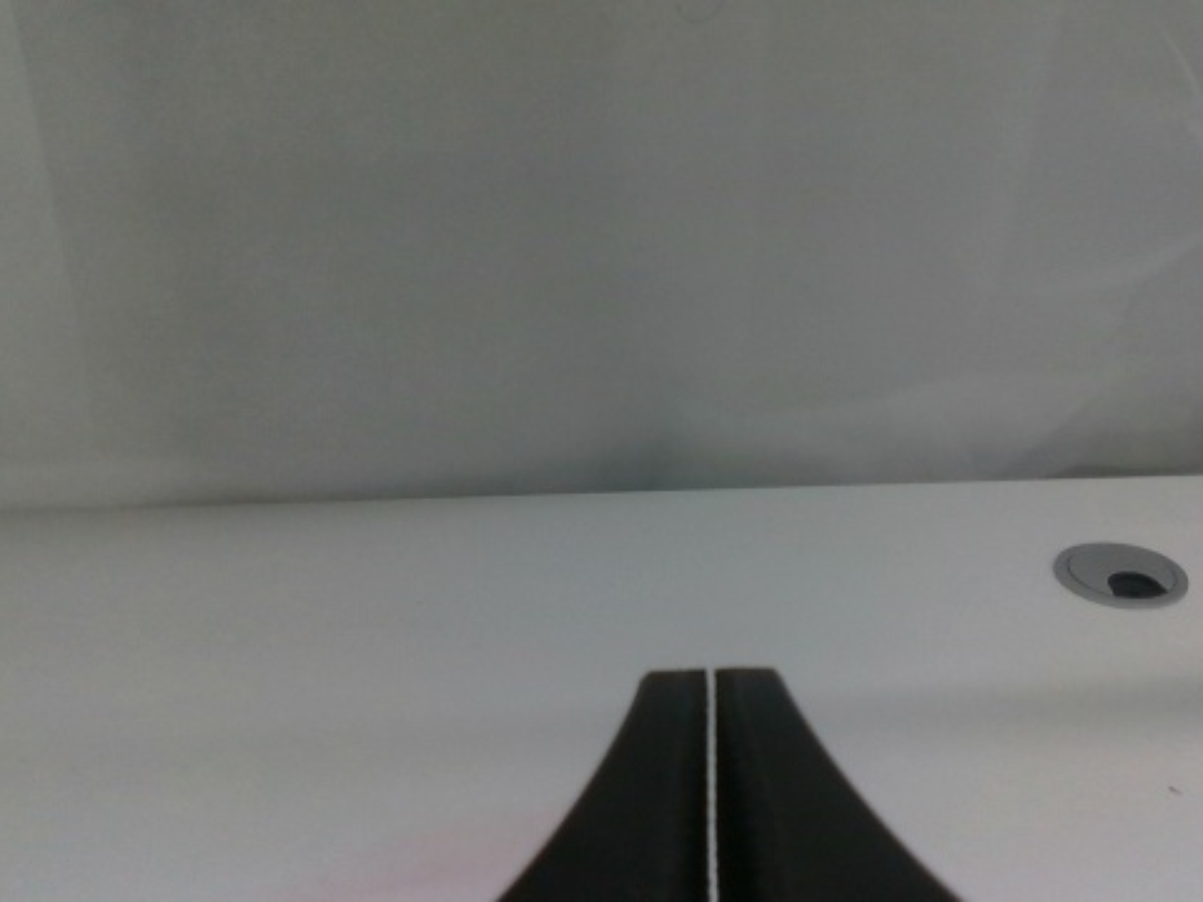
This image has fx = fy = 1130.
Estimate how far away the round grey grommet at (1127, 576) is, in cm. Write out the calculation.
Real span: about 5.6 cm
Opposite edges: (1058, 576), (1186, 576)
Span in the image = 1186 - 1058 = 128 px
Distance from the camera = focal length * real span / span in the image = 1130 * 5.6 / 128 = 49.4 cm
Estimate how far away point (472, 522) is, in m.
0.57
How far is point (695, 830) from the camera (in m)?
0.09
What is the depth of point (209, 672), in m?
0.46
